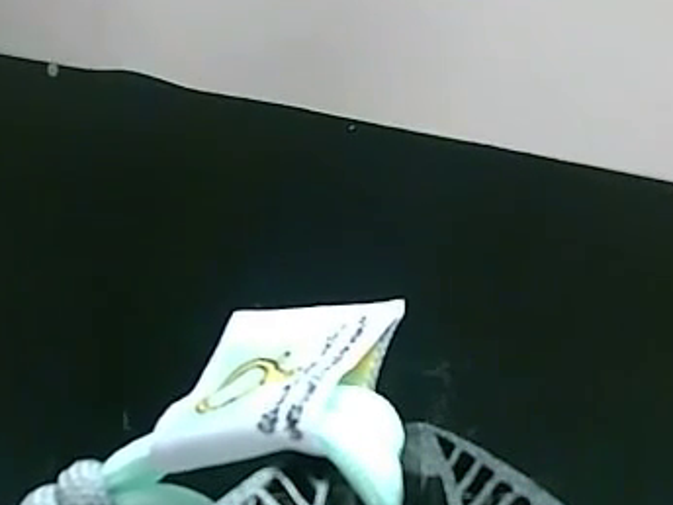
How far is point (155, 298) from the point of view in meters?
0.45

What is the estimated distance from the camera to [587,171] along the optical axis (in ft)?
1.54

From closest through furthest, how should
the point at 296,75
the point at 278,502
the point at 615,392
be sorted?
the point at 278,502, the point at 615,392, the point at 296,75

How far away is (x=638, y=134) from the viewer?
444 millimetres

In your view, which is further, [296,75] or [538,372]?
[296,75]

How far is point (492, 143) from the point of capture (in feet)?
1.60

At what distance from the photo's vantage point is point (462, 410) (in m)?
0.39

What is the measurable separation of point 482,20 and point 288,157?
0.13 meters

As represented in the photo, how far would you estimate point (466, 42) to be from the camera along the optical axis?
17.47 inches

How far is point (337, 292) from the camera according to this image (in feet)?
1.44

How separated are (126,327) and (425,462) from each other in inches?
13.15

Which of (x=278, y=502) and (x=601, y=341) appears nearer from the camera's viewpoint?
(x=278, y=502)

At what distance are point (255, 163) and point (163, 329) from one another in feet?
0.37

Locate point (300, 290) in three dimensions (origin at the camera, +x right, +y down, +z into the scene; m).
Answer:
(-0.018, 0.019, 0.443)

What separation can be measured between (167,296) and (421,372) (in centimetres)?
13.4

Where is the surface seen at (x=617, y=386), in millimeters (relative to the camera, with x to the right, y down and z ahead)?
(128, 61, 389)

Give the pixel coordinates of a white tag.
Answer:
[290, 368]

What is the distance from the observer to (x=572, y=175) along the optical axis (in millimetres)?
468
